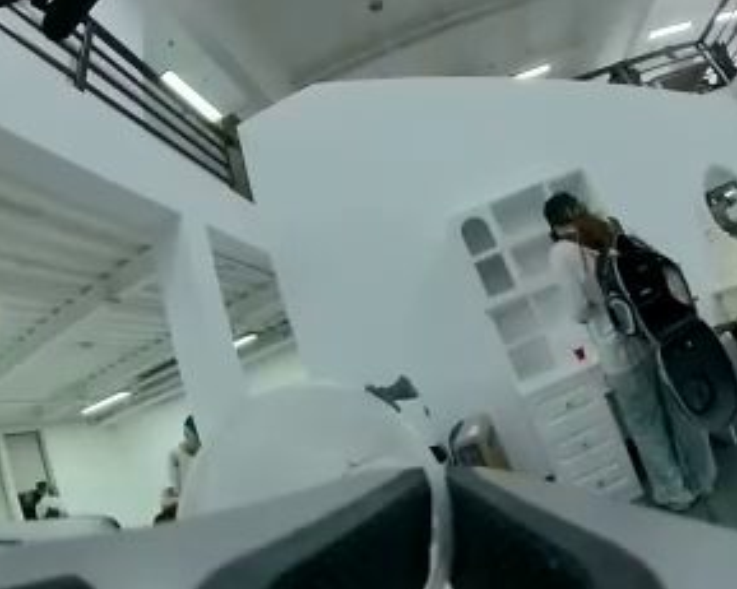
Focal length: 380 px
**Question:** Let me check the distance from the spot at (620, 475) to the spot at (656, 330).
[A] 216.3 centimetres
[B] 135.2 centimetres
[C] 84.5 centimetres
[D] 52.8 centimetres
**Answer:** [C]

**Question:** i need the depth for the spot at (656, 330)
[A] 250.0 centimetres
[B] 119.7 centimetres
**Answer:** [B]

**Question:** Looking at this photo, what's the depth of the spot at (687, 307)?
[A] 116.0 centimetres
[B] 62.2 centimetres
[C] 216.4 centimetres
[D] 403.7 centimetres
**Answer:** [A]

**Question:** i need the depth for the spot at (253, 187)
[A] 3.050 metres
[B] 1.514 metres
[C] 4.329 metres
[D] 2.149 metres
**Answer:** [A]

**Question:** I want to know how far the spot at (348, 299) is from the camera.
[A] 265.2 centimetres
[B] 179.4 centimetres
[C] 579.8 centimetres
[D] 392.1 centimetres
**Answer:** [A]

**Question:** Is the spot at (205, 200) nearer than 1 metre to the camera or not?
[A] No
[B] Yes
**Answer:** [A]

